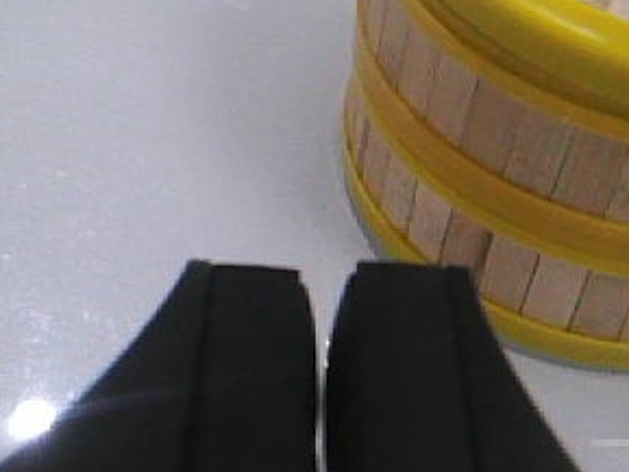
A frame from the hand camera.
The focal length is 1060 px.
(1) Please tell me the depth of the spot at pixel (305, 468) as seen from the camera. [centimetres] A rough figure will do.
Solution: 8 centimetres from the camera.
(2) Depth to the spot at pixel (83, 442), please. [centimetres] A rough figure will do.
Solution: That's 8 centimetres.
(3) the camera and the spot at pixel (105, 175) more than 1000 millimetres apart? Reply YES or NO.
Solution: NO
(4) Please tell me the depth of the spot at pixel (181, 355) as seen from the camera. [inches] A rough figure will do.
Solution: The camera is 4 inches from the spot at pixel (181, 355).
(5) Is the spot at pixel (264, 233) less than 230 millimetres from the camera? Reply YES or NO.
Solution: NO
